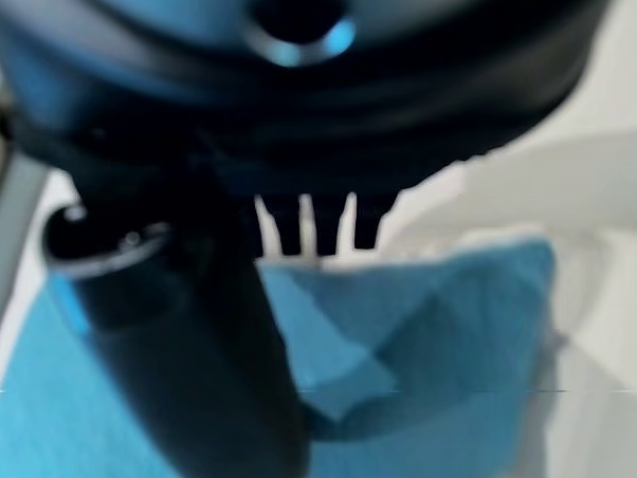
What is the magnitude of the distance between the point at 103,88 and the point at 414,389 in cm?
16.8

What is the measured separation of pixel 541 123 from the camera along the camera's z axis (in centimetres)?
6.3

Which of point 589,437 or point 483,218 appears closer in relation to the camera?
point 589,437

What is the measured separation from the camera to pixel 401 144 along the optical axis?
58mm

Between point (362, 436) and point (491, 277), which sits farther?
point (491, 277)

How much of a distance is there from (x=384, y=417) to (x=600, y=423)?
0.124 m

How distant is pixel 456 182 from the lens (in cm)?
29.5

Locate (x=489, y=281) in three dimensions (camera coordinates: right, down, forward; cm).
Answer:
(10.1, 2.5, 18.6)

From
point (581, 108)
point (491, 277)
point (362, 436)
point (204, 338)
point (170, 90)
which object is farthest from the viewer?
point (581, 108)

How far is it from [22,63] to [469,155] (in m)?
0.072

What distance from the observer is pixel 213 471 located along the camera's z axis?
85mm

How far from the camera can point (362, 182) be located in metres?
0.067

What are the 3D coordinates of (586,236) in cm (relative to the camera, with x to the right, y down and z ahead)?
(16.8, -0.2, 19.7)

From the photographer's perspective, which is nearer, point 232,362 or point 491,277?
point 232,362

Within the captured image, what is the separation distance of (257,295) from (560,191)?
233 mm

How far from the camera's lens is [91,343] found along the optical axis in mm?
60

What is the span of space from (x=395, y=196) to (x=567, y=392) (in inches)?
7.10

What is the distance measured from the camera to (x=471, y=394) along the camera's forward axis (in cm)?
16.0

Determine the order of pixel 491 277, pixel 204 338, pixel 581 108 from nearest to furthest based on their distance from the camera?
pixel 204 338 → pixel 491 277 → pixel 581 108

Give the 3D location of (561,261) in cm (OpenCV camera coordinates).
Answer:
(15.8, 1.5, 20.5)

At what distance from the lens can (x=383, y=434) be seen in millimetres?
146

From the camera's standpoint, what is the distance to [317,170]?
63mm

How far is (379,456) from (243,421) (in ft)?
0.309
